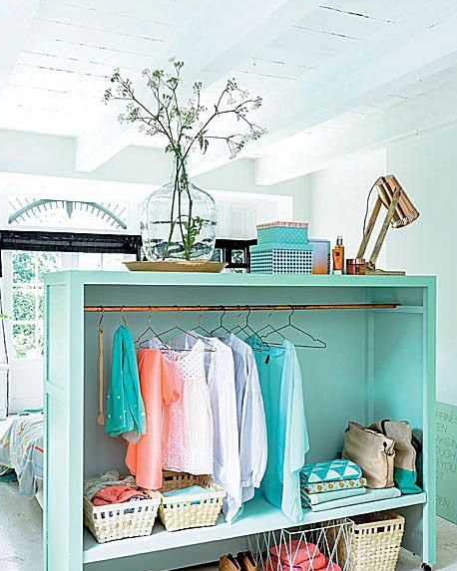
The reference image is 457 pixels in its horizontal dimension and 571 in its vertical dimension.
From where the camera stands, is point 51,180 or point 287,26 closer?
point 287,26

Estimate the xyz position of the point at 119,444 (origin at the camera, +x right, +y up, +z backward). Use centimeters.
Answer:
(-50, -74, -298)

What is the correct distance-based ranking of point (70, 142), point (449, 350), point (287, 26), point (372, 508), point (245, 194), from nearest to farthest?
point (287, 26) → point (372, 508) → point (449, 350) → point (70, 142) → point (245, 194)

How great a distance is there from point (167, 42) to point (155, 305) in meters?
1.32

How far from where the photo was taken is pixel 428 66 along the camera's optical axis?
3124mm

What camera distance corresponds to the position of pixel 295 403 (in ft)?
9.52

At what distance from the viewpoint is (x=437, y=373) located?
4368 millimetres

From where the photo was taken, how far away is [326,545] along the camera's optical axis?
3150 mm

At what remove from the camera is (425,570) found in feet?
10.5

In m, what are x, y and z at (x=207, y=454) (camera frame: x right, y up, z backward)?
(-0.09, -0.71, -2.71)

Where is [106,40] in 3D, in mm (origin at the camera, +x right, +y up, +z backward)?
(-600, 1200, -3271)

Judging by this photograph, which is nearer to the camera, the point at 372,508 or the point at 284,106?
the point at 372,508

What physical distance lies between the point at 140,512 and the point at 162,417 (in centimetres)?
39

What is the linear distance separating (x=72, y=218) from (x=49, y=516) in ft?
16.7

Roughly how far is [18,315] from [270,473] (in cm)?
494

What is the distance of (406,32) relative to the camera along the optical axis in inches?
124

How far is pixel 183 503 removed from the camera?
2689 mm

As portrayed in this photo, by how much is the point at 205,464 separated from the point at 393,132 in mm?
2833

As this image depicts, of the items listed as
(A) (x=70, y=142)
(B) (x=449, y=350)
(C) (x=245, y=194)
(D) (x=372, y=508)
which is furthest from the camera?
(C) (x=245, y=194)

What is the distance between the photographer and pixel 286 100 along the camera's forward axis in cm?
423

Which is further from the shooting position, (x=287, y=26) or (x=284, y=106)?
(x=284, y=106)

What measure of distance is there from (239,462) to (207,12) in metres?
1.96

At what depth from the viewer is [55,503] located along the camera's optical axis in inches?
105
